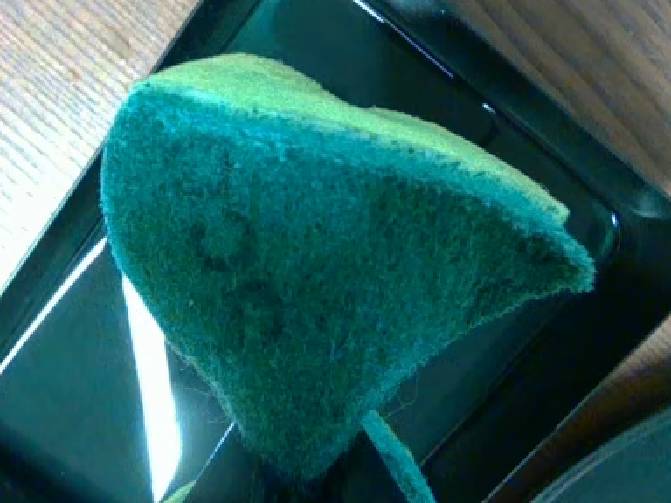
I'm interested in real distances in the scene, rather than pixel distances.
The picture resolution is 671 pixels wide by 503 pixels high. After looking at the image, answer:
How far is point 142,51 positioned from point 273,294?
177 millimetres

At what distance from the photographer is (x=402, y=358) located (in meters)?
0.074

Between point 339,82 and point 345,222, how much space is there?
161 mm

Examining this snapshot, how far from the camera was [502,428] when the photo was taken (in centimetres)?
23.1

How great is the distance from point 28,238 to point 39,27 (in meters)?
0.084

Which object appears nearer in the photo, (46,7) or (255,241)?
(255,241)

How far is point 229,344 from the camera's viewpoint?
0.072 meters

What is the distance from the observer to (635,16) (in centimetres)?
21.8

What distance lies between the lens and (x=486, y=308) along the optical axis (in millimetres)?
73

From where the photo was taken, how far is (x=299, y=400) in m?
0.073

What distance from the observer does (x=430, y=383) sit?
0.812 ft

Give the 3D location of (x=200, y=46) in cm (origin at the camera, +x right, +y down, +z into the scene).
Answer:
(-4.8, -7.2, 19.3)

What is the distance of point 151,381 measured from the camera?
242 millimetres

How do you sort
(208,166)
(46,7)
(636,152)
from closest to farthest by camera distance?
(208,166) < (46,7) < (636,152)

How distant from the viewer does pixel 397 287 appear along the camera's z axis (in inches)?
2.77

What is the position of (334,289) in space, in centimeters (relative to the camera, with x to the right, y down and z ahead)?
(0.0, 0.5, 6.9)

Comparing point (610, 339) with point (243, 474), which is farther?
point (610, 339)

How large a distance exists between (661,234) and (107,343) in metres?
0.220

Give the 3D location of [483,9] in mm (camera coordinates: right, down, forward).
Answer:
(55, -91, 214)

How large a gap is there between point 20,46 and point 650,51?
24.3cm

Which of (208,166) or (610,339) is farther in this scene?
(610,339)

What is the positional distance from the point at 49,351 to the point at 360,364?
20.8 cm

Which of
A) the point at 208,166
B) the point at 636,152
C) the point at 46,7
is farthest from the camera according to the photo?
the point at 636,152
